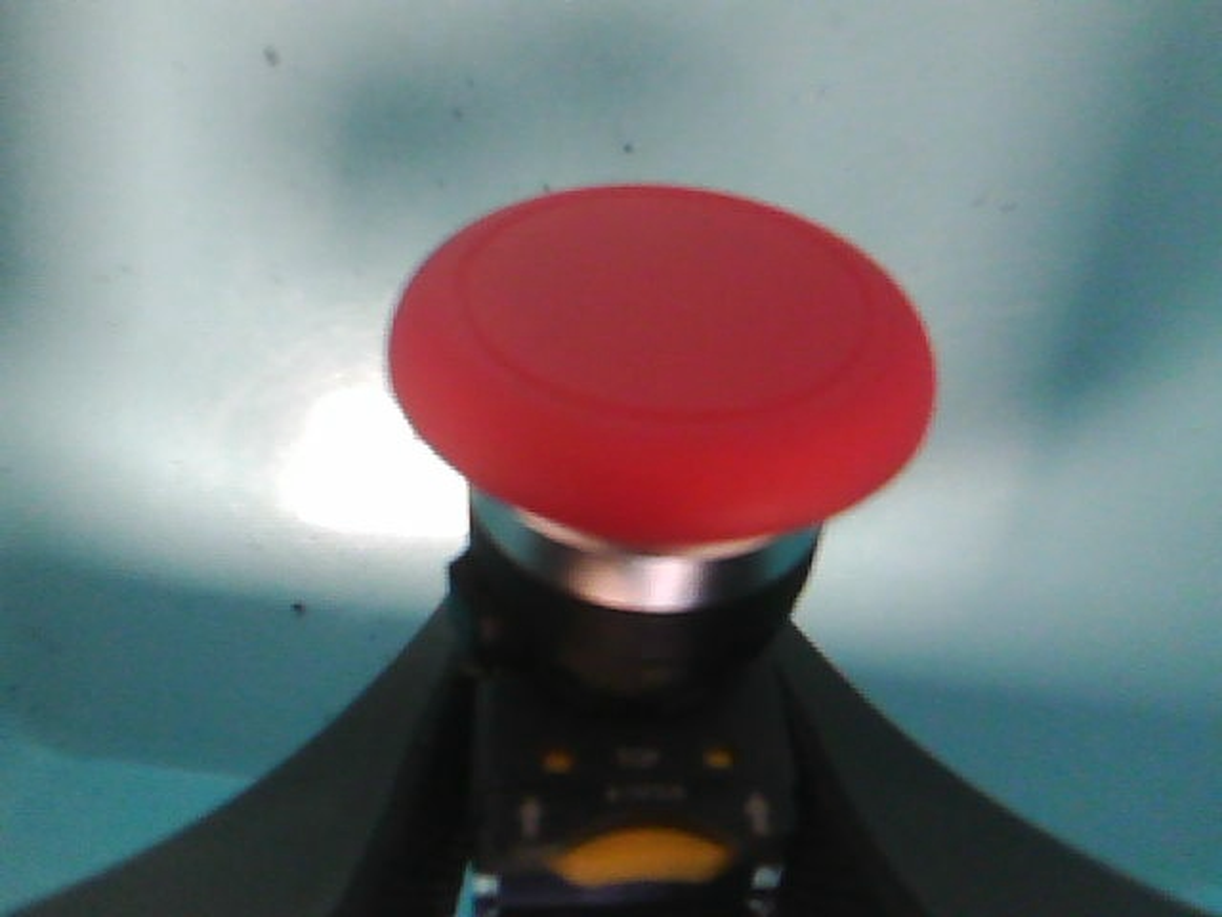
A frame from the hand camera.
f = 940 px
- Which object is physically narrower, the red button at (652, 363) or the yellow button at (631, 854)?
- the yellow button
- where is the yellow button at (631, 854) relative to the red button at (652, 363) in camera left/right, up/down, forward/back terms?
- left: 0.1 centimeters, down: 4.0 centimeters and forward: 0.6 centimeters
